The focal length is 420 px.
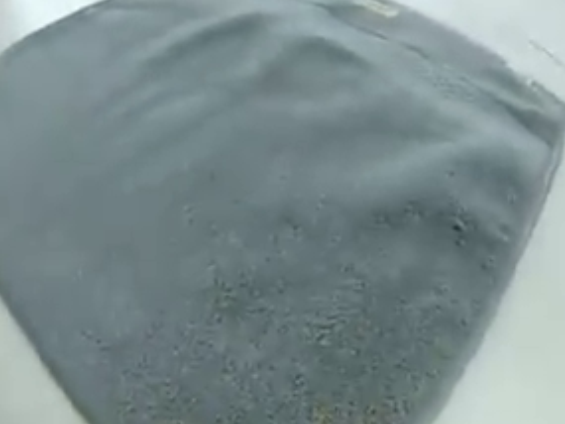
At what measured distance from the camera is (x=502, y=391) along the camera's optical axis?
13.6 cm

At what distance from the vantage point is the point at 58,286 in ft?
0.474

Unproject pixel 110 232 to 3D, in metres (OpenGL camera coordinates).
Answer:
(-0.070, -0.007, -0.161)

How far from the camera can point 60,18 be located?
29.2cm

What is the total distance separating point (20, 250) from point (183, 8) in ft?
0.756

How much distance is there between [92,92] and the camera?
0.222 meters

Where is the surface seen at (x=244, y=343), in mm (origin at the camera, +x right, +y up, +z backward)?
(-12, -45, -138)

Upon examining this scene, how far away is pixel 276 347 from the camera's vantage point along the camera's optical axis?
138mm

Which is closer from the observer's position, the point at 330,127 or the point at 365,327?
the point at 365,327

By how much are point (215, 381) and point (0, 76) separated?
25.8 centimetres

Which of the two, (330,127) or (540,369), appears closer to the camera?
(540,369)

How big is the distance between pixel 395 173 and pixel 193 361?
12.7 cm

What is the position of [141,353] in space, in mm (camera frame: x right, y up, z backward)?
(-48, -48, -131)

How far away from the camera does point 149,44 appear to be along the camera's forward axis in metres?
0.258

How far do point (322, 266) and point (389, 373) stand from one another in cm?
4.8

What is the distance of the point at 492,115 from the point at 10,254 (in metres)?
0.281

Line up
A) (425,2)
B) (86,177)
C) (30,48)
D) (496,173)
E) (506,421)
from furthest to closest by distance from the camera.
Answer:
(425,2) > (30,48) > (496,173) > (86,177) > (506,421)

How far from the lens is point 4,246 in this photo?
15.4 cm

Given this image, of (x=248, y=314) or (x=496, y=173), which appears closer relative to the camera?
(x=248, y=314)

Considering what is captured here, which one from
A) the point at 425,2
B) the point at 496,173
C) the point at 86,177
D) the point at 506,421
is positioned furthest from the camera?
the point at 425,2

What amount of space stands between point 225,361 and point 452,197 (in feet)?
0.430

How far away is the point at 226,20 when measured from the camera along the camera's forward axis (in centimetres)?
28.5

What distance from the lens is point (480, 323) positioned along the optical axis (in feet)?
0.498
